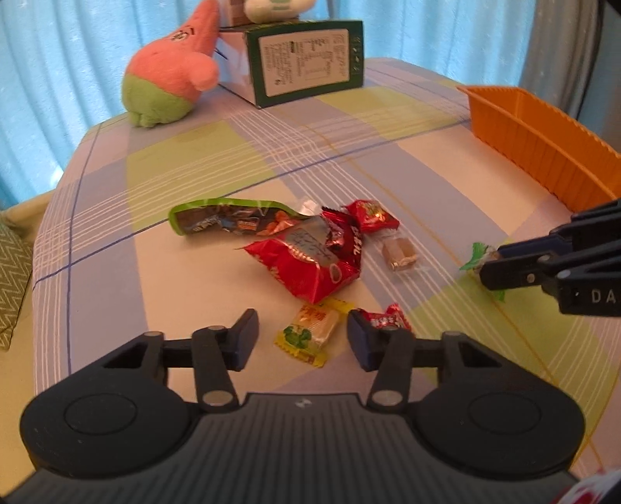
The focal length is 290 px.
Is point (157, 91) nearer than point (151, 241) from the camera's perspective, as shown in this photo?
No

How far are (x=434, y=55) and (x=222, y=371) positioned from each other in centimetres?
99.5

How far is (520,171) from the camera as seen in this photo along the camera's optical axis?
285mm

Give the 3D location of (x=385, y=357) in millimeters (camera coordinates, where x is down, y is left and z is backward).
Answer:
(33, -24, -79)

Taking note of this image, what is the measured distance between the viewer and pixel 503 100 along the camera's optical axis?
0.34 meters

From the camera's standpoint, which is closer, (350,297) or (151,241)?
(350,297)

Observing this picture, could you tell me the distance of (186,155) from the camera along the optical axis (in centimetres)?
31.8

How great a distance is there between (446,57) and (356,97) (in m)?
0.60

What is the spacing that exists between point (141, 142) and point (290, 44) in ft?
0.85

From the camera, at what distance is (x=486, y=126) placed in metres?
0.31

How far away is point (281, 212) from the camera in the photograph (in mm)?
206

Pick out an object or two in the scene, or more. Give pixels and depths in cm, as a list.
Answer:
- green-edged bag (229, 219): 21.0 cm
- red packet (307, 268): 16.6 cm
- yellow candy (307, 333): 16.0 cm

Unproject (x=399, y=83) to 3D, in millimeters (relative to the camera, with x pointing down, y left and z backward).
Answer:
(-314, -187, -480)

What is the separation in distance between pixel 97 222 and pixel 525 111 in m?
0.65

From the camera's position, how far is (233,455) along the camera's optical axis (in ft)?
0.14

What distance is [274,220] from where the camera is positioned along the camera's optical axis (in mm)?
211

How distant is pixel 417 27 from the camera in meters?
0.64

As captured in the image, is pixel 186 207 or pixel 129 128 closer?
pixel 186 207
